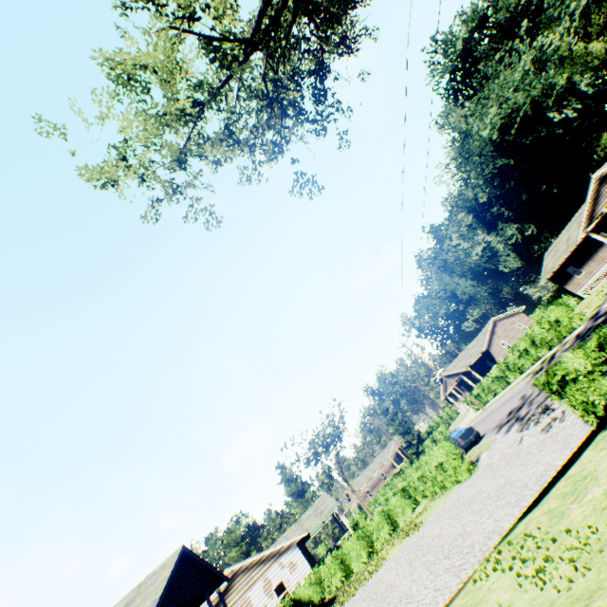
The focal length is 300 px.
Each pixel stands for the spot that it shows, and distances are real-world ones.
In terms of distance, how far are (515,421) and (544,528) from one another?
46.1 ft

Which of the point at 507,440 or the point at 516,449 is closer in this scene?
the point at 516,449

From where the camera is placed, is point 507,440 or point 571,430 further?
point 507,440

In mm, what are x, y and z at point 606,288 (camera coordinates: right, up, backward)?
(28112, 1364, -28156)

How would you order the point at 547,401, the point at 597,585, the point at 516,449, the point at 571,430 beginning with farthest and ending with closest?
the point at 547,401 → the point at 516,449 → the point at 571,430 → the point at 597,585

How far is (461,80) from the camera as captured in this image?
167 ft

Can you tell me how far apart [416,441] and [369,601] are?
50625mm

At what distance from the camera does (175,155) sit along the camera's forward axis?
30.6 feet

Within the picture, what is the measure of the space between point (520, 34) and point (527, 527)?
220 feet

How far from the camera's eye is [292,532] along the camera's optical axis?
1410 inches

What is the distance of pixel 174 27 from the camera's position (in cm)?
870

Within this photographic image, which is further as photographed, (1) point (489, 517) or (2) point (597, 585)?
(1) point (489, 517)

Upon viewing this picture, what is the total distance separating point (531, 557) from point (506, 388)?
3203 centimetres

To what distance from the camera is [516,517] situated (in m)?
7.71

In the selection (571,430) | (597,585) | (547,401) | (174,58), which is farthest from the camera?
(547,401)

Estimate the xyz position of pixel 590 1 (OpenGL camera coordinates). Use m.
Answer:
(31.28, 32.94, -33.09)

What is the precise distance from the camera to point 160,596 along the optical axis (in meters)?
11.4

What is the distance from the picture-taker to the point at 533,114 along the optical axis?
39250 mm

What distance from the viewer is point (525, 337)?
94.1 feet

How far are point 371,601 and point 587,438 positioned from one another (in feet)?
30.9

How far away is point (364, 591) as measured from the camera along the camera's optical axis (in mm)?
13242

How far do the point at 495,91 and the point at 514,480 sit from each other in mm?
51071

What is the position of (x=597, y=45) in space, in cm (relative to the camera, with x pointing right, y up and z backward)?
(3068, 2691, -3172)
